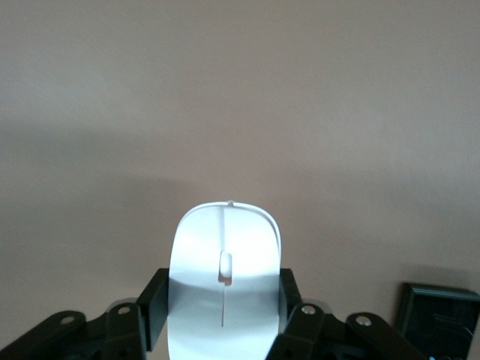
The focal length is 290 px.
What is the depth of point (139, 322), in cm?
10.5
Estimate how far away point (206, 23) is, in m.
0.258
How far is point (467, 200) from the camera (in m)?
0.284
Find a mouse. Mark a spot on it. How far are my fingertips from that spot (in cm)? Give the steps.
Where the fingertips would meet: pixel (224, 293), depth ≈ 16.4 cm
Mouse: pixel (223, 274), depth ≈ 13.9 cm
Ahead = object depth − fingertip depth = 13.9 − 16.4 = -2.5 cm
Right of the fingertips ≈ 0.1 cm
Down from the fingertips ≈ -1.9 cm
Straight-line distance = √(ahead² + right² + down²) = √((-2.5)² + 0.1² + (-1.9)²) = 3.1 cm
